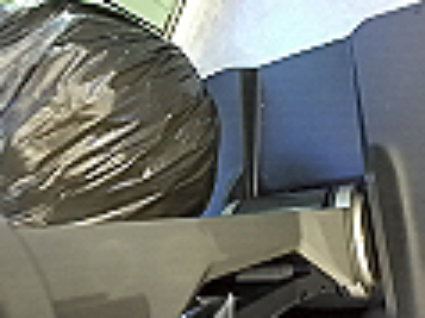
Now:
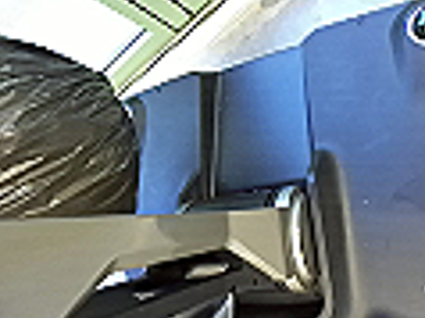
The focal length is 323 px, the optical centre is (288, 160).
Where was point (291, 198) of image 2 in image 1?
[351, 198]
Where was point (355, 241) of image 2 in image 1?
[417, 244]
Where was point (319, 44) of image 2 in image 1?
[371, 34]
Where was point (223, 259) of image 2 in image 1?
[291, 262]
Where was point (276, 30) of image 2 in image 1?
[308, 26]
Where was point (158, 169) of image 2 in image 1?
hidden
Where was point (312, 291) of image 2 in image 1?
[371, 297]
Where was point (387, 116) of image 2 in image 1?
out of view
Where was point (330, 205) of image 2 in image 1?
[388, 206]
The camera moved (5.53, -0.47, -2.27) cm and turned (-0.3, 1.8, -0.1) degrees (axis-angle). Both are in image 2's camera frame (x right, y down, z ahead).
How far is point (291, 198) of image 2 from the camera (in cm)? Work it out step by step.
In image 1: (351, 198)
Lens distortion: small
Without the rotation = (351, 198) rotated by (0.3, -1.8, 0.1) degrees = (340, 196)
Disparity in x = 340 − 291 = 49 px
Pixels from centre = 340 − 288 = 52 px
Depth = (focal length × move right − pixels from centre × move ahead) / disparity = (323 × 5.53 − 52 × (-2.27)) / 49 = (1786.19 − (-118.04)) / 49 = 1904.23 / 49 = 38.9 cm
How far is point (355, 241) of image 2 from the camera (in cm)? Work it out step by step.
In image 1: (417, 244)
Lens distortion: small
Without the rotation = (417, 244) rotated by (0.3, -1.8, 0.1) degrees = (405, 241)
Disparity in x = 405 − 355 = 50 px
Pixels from centre = 405 − 288 = 117 px
Depth = (focal length × move right − pixels from centre × move ahead) / disparity = (323 × 5.53 − 117 × (-2.27)) / 50 = (1786.19 − (-265.59)) / 50 = 2051.78 / 50 = 41.0 cm
